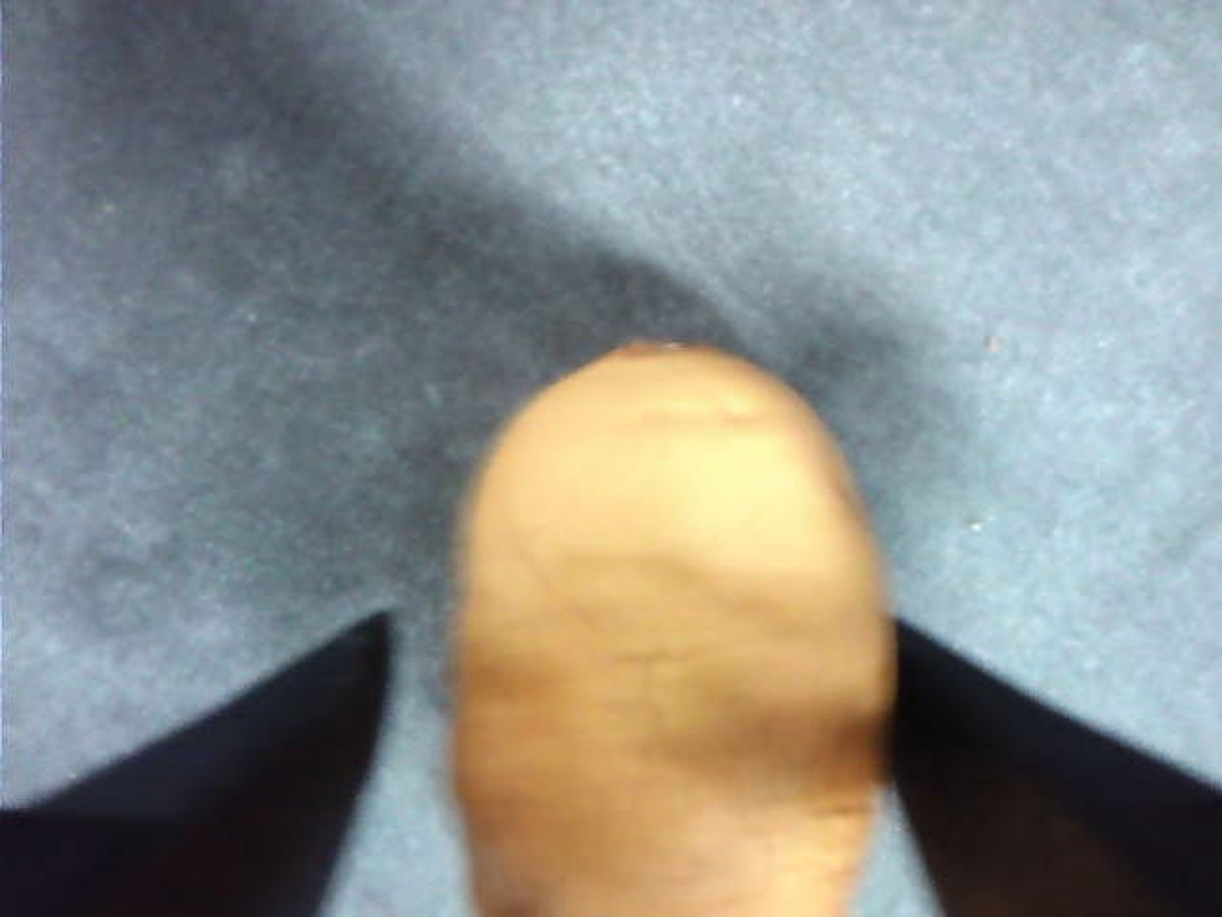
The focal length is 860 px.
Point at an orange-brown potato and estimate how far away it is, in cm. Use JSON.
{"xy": [669, 612], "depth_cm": 9.7}
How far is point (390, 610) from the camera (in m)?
0.15
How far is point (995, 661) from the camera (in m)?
0.16
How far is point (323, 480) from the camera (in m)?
0.15
